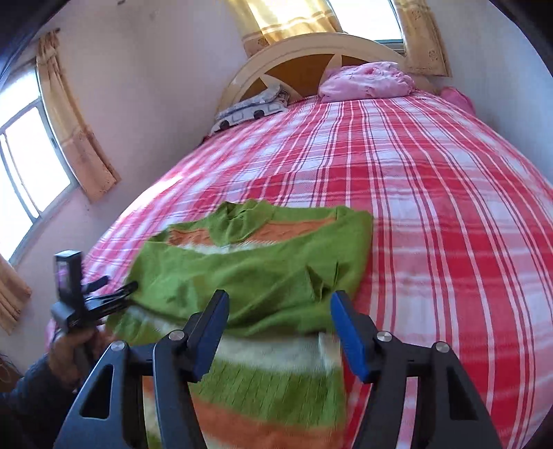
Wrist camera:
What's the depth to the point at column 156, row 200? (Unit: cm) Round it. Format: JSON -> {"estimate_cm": 68}
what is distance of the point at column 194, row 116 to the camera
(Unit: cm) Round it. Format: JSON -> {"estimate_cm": 172}
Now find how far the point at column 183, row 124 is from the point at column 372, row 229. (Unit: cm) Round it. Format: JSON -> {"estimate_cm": 224}
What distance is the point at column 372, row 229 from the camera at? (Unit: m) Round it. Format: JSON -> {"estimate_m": 0.23}
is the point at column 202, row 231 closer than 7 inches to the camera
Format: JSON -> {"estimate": false}
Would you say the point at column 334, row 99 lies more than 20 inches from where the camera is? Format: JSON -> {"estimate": true}
